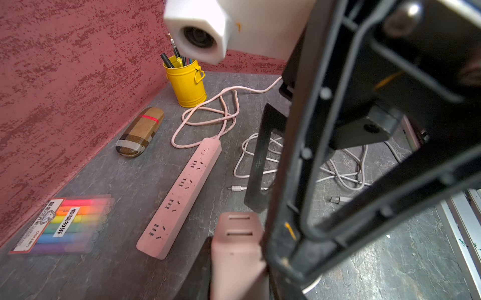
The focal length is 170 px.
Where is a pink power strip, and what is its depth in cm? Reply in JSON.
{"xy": [156, 241], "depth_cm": 25.8}
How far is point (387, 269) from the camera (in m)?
0.230
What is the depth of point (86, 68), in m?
0.405
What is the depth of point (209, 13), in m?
0.084
